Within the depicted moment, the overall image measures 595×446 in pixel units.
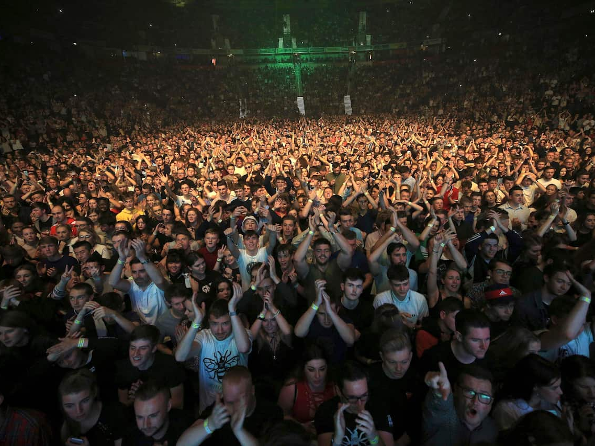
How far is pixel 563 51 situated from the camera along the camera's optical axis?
2187 cm

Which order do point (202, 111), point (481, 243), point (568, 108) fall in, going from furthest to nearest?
point (202, 111) > point (568, 108) > point (481, 243)

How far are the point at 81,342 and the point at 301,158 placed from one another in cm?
1033

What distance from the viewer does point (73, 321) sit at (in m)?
3.70

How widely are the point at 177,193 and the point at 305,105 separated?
87.5ft

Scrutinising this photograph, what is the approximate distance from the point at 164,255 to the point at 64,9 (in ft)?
110

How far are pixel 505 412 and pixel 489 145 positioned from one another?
12184 millimetres

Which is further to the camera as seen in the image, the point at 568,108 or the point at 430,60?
the point at 430,60

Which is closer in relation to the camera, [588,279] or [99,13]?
[588,279]

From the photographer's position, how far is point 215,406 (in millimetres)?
2123

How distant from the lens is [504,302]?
3.30 metres

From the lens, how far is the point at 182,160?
12030 mm

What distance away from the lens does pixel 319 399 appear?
2.83 metres

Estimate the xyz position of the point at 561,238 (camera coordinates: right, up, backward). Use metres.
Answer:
(3.59, -0.21, -4.69)

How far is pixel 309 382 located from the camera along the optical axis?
2.85 m

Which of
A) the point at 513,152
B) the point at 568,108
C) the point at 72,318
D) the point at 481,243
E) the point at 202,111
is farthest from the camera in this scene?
the point at 202,111

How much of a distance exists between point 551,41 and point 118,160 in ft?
92.6

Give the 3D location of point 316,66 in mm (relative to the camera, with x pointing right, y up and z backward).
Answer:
(2066, 16467, -36989)

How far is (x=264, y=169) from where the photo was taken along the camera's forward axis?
11768 millimetres

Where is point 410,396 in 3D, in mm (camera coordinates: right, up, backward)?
(906, -1395, -2803)

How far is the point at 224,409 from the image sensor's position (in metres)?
2.14

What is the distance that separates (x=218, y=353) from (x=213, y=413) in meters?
1.17

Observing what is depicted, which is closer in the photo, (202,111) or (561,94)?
(561,94)
